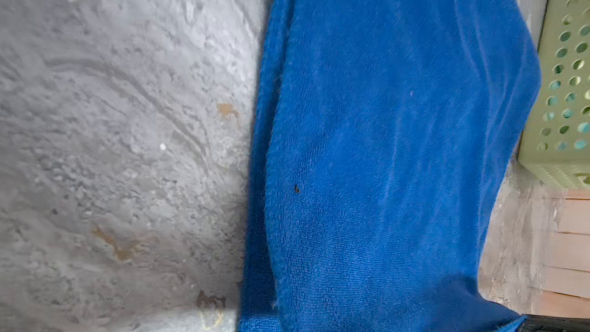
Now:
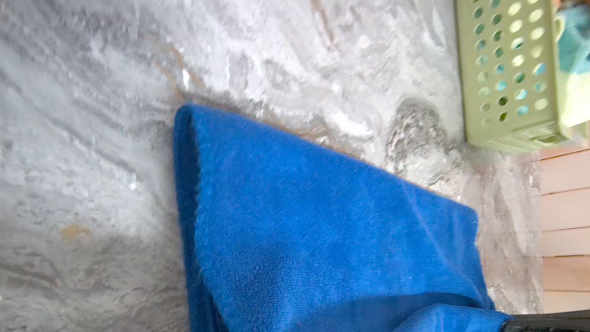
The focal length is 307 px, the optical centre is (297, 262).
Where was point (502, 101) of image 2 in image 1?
[563, 130]
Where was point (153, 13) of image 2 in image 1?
out of view
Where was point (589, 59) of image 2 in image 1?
out of view
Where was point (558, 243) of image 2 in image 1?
[560, 281]
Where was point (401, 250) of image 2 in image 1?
[451, 238]
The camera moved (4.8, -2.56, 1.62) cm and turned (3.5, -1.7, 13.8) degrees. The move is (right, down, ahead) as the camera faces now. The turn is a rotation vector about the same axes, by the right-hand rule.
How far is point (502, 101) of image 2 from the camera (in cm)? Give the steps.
Same point in image 1: (563, 130)
Lens distortion: small, but non-square pixels can throw off triangulation
Depth by eye ≈ 31.4 cm
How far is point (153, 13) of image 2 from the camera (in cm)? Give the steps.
Same point in image 1: out of view, so can't triangulate
Depth by eye ≈ 13.2 cm
